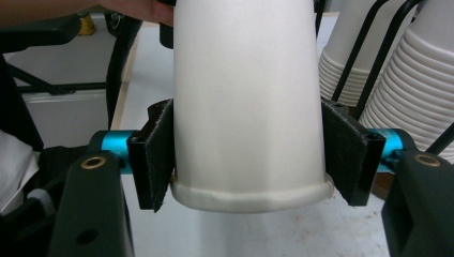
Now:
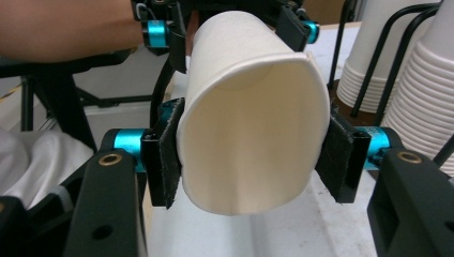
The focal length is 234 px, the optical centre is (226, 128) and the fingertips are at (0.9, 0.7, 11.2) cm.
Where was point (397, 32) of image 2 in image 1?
[385, 18]
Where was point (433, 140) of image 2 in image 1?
[418, 139]
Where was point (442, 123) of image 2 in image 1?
[430, 121]
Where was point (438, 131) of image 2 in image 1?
[425, 129]
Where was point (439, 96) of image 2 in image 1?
[429, 91]
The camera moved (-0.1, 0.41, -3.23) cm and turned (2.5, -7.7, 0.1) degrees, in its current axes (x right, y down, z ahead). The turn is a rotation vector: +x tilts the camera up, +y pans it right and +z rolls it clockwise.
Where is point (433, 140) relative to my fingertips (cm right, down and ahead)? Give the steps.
Same point in image 1: (418, 139)
Lens distortion: small
Without the rotation = (418, 139) rotated by (-2.5, 7.7, -0.1) degrees = (478, 151)
Shift in x = 478 − 433 = 45 px
Pixels from centre = 478 − 226 = 252 px
Depth = (focal length × move right − pixels from centre × move ahead) / shift = (234 × (-0.1) − 252 × (-3.23)) / 45 = (-23.4 − (-813.96)) / 45 = 790.56 / 45 = 17.6 cm
Right of the camera ≈ 15.7 cm
Down from the camera ≈ 1.0 cm
Offset = (right, down, depth) − fingertips = (15.7, 1.0, 17.6) − (0.9, 0.7, 11.2) = (14.8, 0.3, 6.4) cm
Between the fingers? no
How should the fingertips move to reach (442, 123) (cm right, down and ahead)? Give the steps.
Same point in image 1: (430, 121)
Lens distortion: small
Without the rotation = (430, 121) rotated by (-2.5, 7.7, -0.1) degrees = (493, 131)
Shift in x = 493 − 442 = 51 px
Pixels from centre = 493 − 226 = 267 px
Depth = (focal length × move right − pixels from centre × move ahead) / shift = (234 × (-0.1) − 267 × (-3.23)) / 51 = (-23.4 − (-862.41)) / 51 = 839.01 / 51 = 16.5 cm
Right of the camera ≈ 15.4 cm
Down from the camera ≈ -0.3 cm
Offset = (right, down, depth) − fingertips = (15.4, -0.3, 16.5) − (0.9, 0.7, 11.2) = (14.5, -1.0, 5.3) cm
Between the fingers? no
